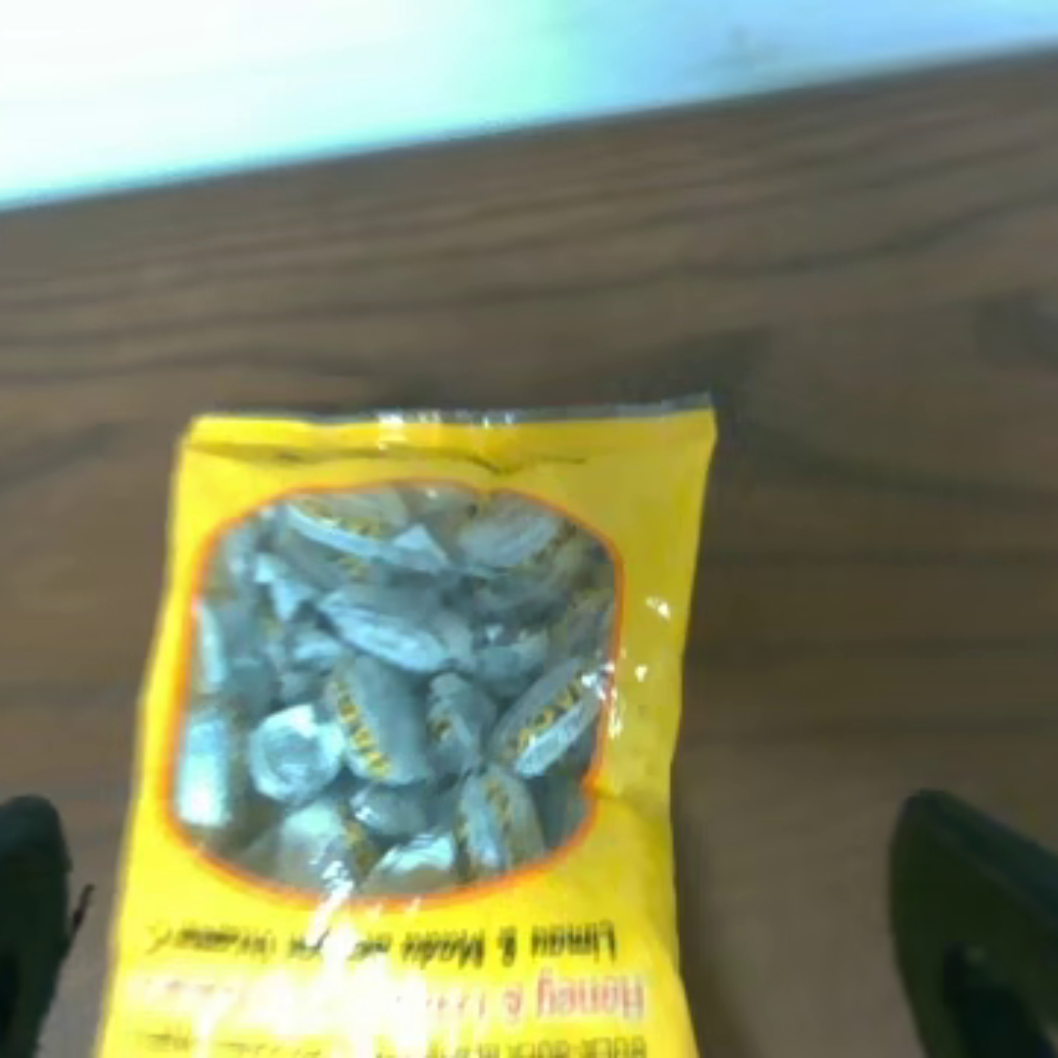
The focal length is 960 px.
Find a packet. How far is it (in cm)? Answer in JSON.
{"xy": [398, 877], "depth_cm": 15.9}
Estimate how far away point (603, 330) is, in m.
0.218
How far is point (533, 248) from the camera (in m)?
0.225
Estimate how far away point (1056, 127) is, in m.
0.226
